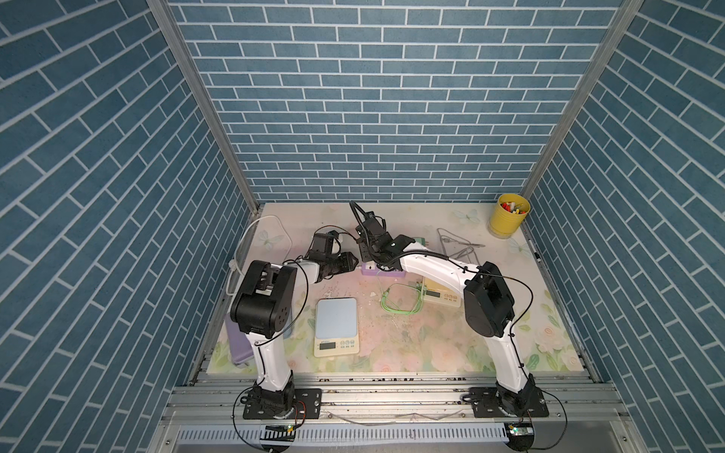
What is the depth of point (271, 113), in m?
0.94
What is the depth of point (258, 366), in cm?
59.7
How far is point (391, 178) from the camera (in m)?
1.16
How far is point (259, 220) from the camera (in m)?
1.18
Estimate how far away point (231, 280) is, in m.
1.02
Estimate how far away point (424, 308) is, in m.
0.93
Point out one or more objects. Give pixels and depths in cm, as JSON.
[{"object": "yellow pen cup", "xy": [510, 212], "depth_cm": 101.4}, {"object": "blue electronic scale", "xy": [336, 334], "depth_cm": 85.6}]
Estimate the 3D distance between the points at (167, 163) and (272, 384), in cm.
63.7
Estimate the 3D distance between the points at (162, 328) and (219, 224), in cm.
39.3
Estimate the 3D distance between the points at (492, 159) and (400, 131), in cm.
38.9
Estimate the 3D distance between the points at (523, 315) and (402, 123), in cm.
70.9
